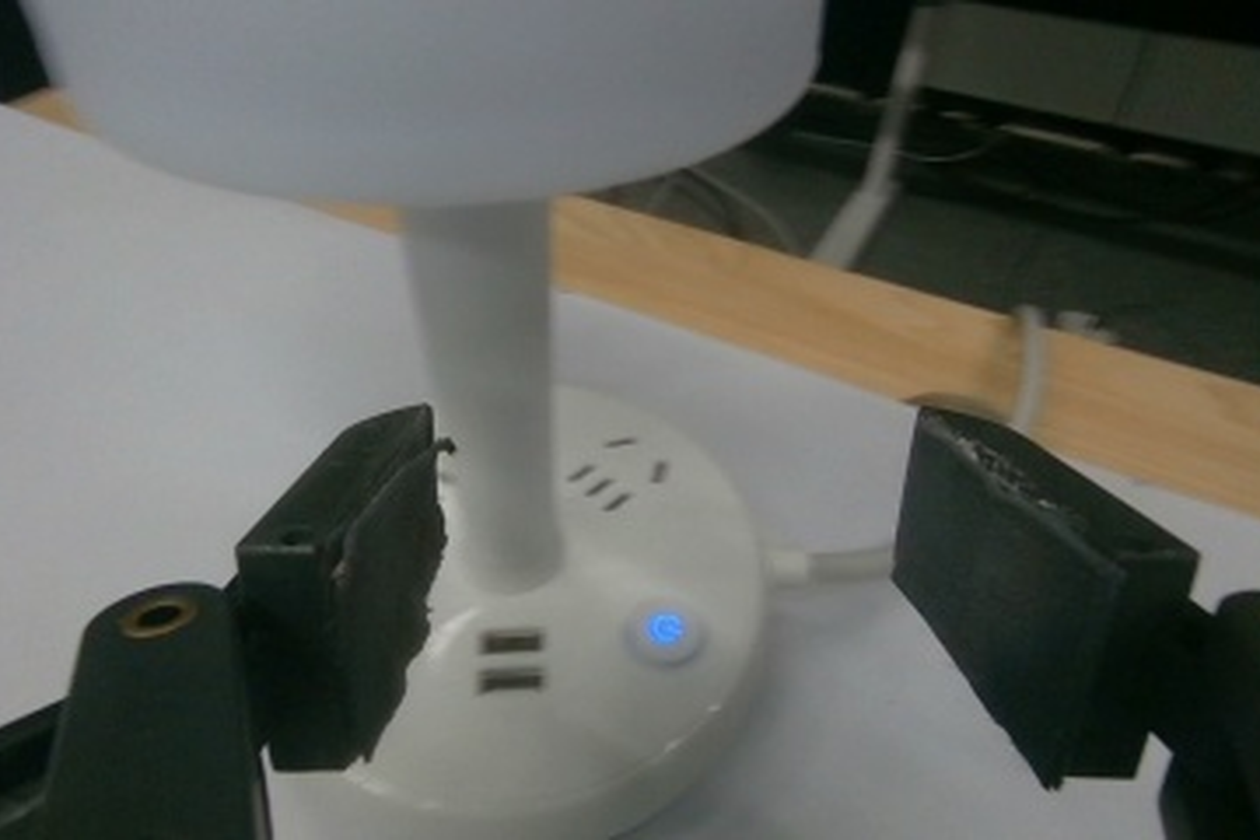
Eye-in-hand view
Question: camera to the round button at <663, 628> distance pls
1) 16 centimetres 2) 37 centimetres 3) 24 centimetres 4) 11 centimetres
Answer: 1

Question: Tell me if the round button at <663, 628> would slide into a 2.7 centimetres opening without touching the sides.
1) Yes 2) No
Answer: 1

